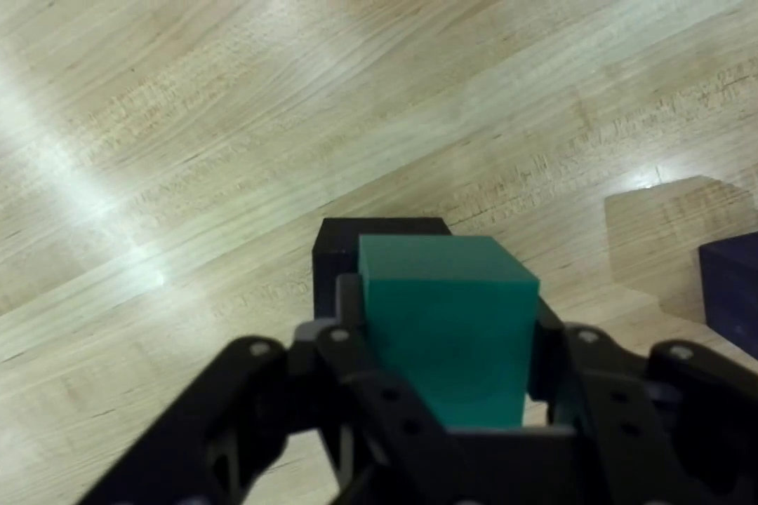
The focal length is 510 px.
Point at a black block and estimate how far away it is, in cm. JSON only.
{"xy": [335, 250], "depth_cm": 22.4}
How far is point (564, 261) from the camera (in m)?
0.289
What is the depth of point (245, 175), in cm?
28.7
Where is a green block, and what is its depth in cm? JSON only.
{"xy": [450, 293], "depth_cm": 13.4}
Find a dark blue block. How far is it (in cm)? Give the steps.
Location: (735, 258)
Opposite edges: (744, 235), (744, 350)
Size in the image = 350 - 235 = 115 px
Real size ≈ 6.0 cm
Depth = focal length · real size / size in the image = 510 · 6.0 / 115 = 26.6 cm
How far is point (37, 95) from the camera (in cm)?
28.1
